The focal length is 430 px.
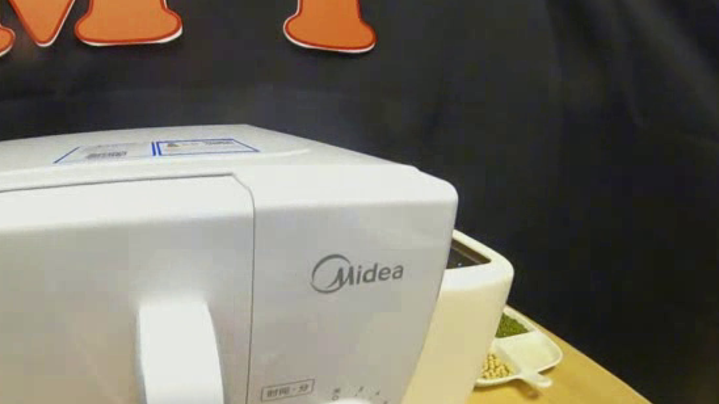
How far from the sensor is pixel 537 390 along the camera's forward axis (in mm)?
383

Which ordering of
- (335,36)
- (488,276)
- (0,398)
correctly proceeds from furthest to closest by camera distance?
(335,36) > (488,276) > (0,398)

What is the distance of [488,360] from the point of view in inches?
16.16

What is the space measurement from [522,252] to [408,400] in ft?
2.151

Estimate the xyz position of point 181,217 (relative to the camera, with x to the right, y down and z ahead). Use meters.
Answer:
(-0.041, 0.004, 0.094)

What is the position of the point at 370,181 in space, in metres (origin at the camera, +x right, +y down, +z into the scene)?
(0.003, -0.007, 0.125)

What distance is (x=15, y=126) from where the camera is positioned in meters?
0.429

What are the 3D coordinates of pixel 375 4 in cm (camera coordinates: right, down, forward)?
(5.8, -35.3, 62.3)

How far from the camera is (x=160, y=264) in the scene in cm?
9.4

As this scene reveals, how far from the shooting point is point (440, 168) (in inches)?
29.03

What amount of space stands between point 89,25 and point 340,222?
1.783 ft

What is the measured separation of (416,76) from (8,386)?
0.698 m

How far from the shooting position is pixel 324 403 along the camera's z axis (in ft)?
0.429

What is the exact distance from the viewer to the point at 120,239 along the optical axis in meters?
0.088

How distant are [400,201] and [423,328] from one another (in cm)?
5.4

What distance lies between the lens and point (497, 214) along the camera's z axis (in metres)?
0.813

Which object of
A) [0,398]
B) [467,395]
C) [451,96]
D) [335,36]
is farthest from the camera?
[451,96]

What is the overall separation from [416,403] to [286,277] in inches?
9.52

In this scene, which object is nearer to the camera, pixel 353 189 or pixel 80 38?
pixel 353 189

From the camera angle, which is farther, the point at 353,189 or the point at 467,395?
the point at 467,395

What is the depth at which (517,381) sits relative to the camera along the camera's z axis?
399mm

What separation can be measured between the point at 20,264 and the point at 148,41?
1.718 feet

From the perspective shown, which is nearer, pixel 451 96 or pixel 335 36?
pixel 335 36
